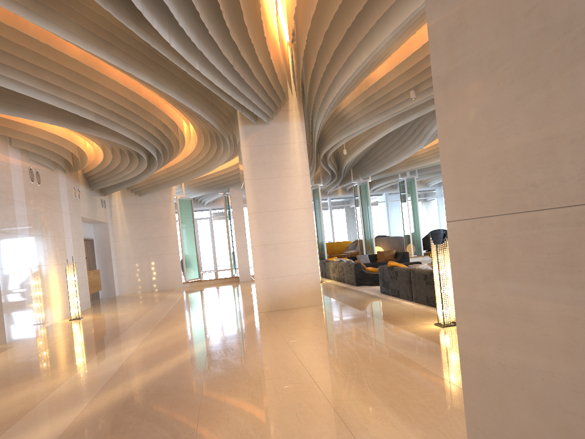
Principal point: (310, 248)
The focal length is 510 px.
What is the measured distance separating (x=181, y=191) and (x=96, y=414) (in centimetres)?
1717

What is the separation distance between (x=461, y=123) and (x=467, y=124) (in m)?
0.02

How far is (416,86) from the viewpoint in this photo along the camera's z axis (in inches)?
344

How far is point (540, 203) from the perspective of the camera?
2.93 feet

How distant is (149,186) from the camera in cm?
1747

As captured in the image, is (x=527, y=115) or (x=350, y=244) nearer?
(x=527, y=115)

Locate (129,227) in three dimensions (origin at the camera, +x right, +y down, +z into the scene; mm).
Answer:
(-6613, -767, 18544)

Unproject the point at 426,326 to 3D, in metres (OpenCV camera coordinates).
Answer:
(1.49, 1.00, 6.49)

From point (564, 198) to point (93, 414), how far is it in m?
4.25

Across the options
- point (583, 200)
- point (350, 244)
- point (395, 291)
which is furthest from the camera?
point (350, 244)

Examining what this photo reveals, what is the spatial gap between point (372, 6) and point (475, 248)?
530 cm

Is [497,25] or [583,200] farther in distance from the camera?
[497,25]

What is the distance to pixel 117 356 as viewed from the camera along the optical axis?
258 inches

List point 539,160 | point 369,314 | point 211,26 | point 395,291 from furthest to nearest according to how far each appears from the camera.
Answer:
1. point 395,291
2. point 369,314
3. point 211,26
4. point 539,160

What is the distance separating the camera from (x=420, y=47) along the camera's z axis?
776cm

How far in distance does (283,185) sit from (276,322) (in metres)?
2.80

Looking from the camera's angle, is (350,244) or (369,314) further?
(350,244)

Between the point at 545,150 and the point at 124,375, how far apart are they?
17.8ft

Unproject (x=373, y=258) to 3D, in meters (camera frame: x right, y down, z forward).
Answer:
(2.14, 0.33, 16.97)

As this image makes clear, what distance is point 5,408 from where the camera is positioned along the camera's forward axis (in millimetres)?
4611

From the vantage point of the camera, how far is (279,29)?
7.75 meters

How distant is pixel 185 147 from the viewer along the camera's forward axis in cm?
1349

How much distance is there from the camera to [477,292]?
3.77 ft
